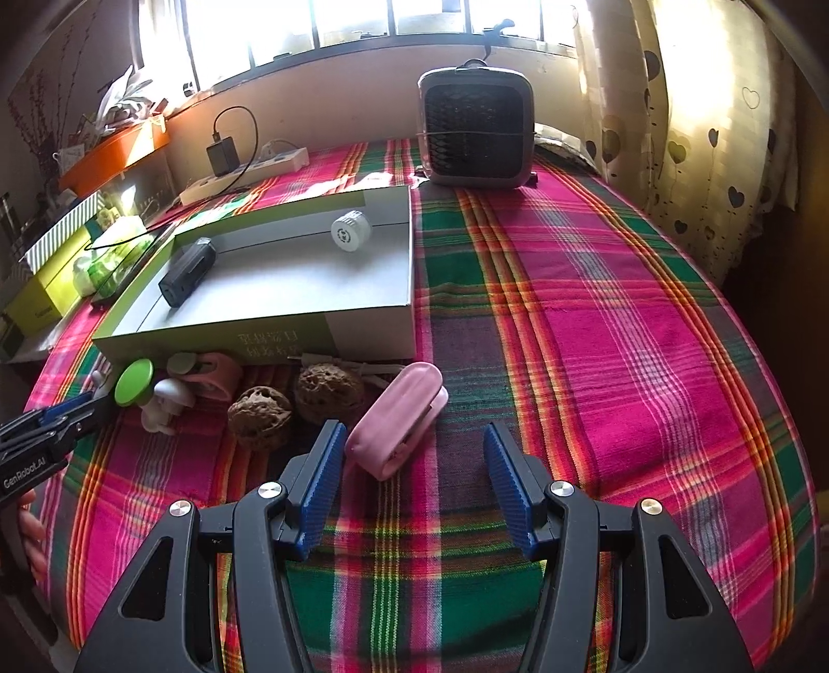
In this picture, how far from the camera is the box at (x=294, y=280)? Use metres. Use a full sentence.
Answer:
Seen from the camera, the box at (x=294, y=280) lies at a depth of 0.213m.
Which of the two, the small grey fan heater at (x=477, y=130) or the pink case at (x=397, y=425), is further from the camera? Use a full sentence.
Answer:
Between the small grey fan heater at (x=477, y=130) and the pink case at (x=397, y=425), the greater distance from the camera belongs to the small grey fan heater.
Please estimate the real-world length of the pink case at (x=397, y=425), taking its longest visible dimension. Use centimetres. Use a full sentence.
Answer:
The longest visible dimension of the pink case at (x=397, y=425) is 4.7cm.
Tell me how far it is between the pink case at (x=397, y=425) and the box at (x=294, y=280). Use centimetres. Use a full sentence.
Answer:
The estimated distance from the box at (x=294, y=280) to the pink case at (x=397, y=425) is 14.7cm.
